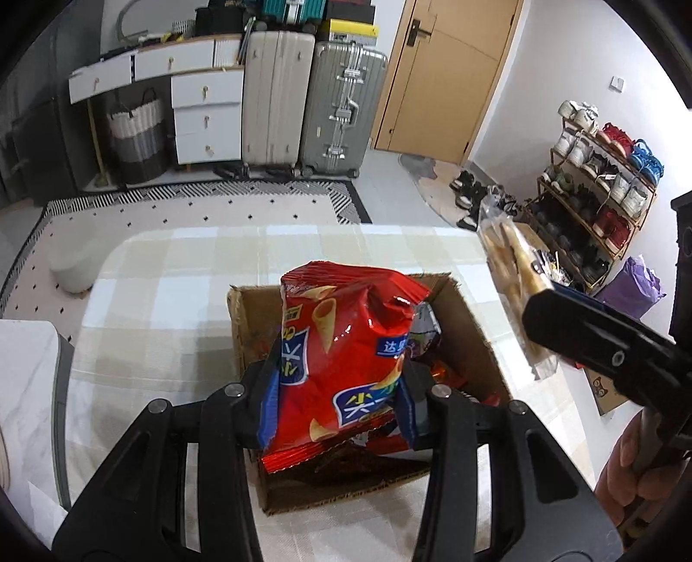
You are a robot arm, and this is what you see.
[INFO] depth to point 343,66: 927 millimetres
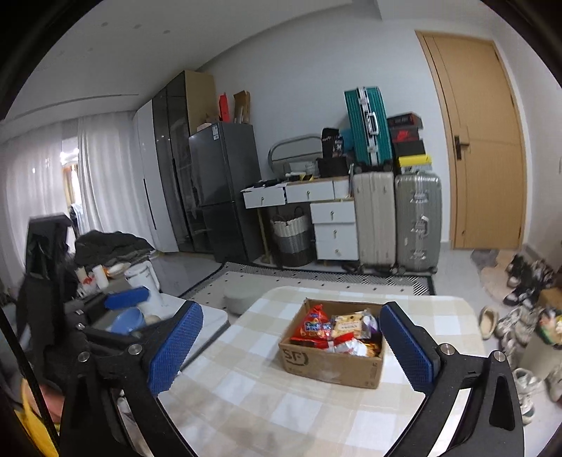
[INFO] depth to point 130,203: 2598 millimetres
